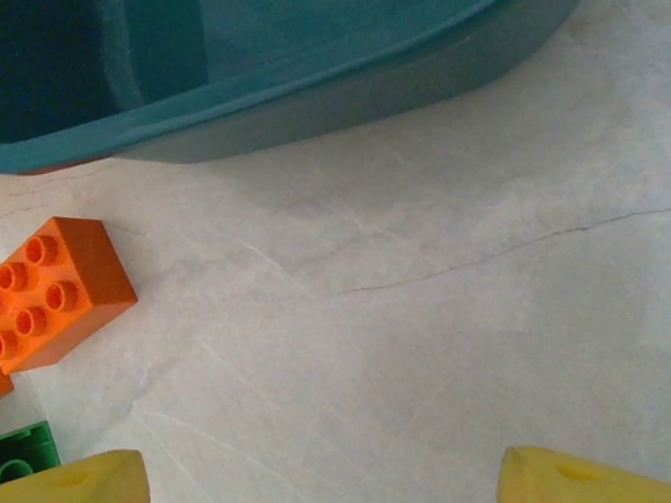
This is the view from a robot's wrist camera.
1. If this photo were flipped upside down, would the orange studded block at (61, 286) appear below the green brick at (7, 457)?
yes
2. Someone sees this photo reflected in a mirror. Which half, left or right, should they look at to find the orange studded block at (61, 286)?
right
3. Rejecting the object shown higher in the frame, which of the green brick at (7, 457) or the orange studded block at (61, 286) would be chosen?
the green brick
